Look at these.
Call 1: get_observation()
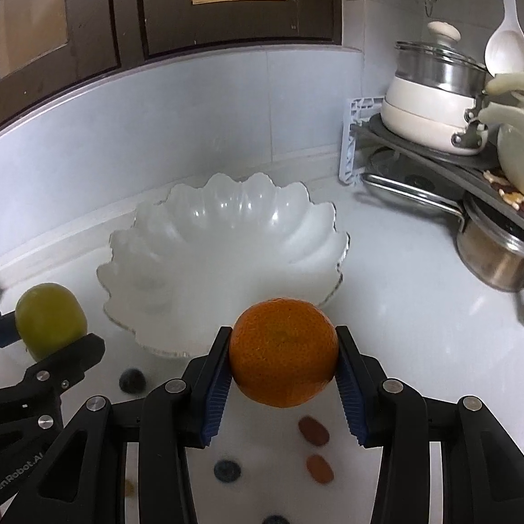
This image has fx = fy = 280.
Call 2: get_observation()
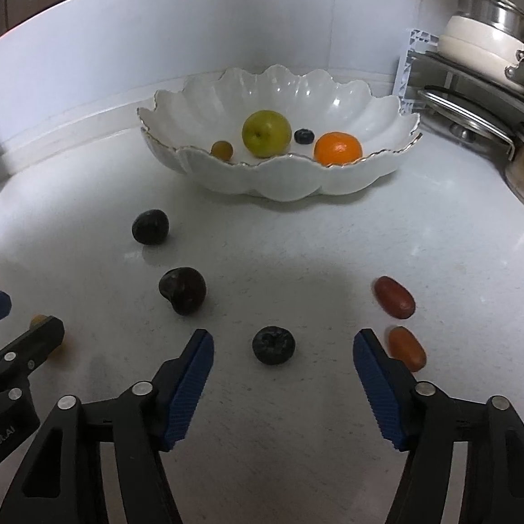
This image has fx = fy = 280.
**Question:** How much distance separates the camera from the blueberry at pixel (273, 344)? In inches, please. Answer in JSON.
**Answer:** {"estimate_in": 5.5}

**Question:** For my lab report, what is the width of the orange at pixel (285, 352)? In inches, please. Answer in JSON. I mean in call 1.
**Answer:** {"estimate_in": 1.6}

